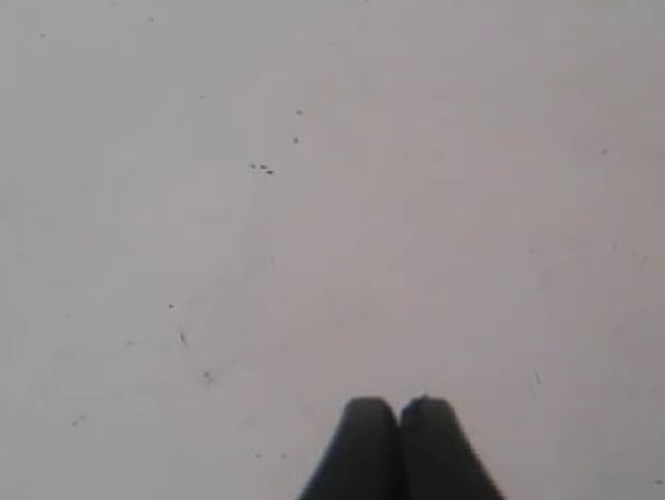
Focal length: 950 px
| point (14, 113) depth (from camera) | 326 mm |
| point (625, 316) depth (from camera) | 243 mm |
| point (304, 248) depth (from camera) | 272 mm |
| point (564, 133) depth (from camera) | 289 mm |
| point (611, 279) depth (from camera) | 251 mm |
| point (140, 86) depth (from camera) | 328 mm |
